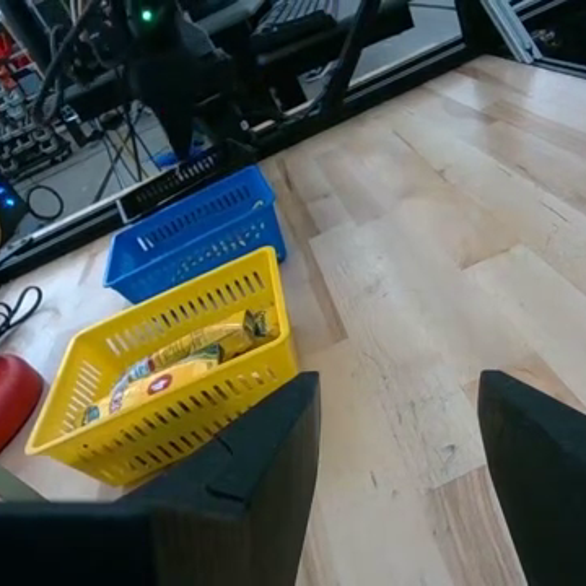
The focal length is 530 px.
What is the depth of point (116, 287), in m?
0.412
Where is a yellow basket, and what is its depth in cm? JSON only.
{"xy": [139, 440], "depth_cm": 28.7}
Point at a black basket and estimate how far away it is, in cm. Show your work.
Position in the image: (228, 157)
Endpoints: (120, 211), (247, 148)
Size in pixels = sqrt((247 - 120)**2 + (211 - 148)**2) = 142 px
Real size ~ 16.5 cm
Distance from the camera = focal length * real size / size in pixels = 530 * 16.5 / 142 = 61.6 cm
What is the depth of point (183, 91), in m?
0.471
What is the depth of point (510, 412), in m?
0.089
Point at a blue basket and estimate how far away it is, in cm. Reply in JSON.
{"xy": [166, 259], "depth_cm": 41.4}
